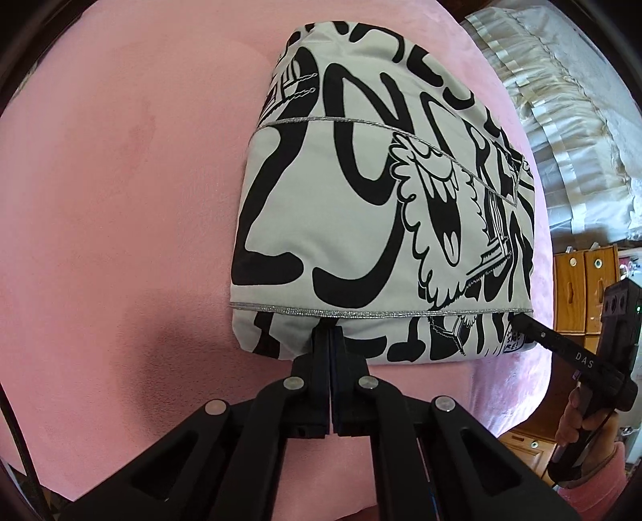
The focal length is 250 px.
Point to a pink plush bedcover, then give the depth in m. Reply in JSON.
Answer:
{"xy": [120, 200], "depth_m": 0.124}

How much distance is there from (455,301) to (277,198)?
138 mm

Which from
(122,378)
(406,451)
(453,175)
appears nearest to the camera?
(406,451)

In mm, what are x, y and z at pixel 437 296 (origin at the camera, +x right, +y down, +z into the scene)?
(77, 16, 150)

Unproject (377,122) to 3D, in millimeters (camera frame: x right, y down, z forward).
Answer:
(38, -102, 142)

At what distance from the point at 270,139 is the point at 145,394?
188 millimetres

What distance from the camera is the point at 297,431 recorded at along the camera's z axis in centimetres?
6.2

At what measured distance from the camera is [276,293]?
116 millimetres

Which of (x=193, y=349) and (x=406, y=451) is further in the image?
(x=193, y=349)

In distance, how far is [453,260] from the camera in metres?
0.156

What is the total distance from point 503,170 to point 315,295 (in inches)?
10.44

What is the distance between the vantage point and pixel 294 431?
0.062 meters

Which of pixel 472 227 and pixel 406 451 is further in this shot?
pixel 472 227

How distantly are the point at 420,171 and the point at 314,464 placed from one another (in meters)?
0.238

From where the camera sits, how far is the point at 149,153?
0.439ft

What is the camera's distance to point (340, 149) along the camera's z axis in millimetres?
132

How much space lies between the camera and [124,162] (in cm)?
12.5

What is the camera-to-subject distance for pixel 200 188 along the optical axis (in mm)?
149
